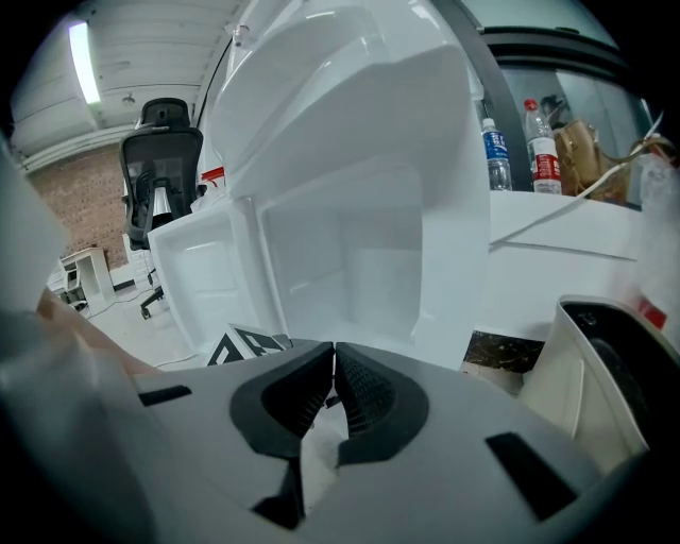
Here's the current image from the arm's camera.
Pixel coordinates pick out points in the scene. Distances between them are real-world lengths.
A straight line from point <273, 295> to point <221, 370> would be 9.0 inches long.
A string stretched from point <403, 334> to point <356, 383> would measure 11.1 inches.
The estimated depth of point <356, 383> from the camera is 3.1 inches.
Seen from the camera, point <221, 370> lies at a depth of 2.3 inches.
In this image, the depth of point <403, 334> is roughly 12.5 inches.
The image puts point <273, 295> at a depth of 11.0 inches.
Of point <440, 355> and point <305, 286>, the more remote from the camera is point <305, 286>.
From the lens, point <390, 267> is about 11.7 inches away.
